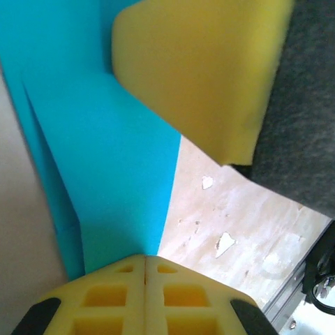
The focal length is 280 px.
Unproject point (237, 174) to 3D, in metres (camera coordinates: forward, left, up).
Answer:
(0.127, -0.031, -0.003)

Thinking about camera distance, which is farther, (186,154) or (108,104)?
(186,154)

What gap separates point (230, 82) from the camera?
0.144 ft

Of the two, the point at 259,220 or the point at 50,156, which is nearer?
the point at 50,156

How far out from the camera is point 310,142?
1.81 inches

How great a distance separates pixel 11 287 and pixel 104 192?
0.03 metres

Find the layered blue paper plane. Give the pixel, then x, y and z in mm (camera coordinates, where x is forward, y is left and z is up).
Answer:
[107,168], at (73, 16, 0)

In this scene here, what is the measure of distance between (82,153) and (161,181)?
31 millimetres

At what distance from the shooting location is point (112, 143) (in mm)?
72

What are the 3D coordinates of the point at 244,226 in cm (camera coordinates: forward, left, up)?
(14.8, -4.0, -3.1)

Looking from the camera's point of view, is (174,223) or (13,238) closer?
(13,238)

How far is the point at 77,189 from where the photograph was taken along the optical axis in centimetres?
6.9

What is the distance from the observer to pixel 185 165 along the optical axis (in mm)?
99

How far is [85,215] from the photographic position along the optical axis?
0.07 meters

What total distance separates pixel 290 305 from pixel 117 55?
0.29 meters

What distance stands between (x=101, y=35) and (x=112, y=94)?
0.045 feet

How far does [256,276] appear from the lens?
18.2 centimetres

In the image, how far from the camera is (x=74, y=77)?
0.06m
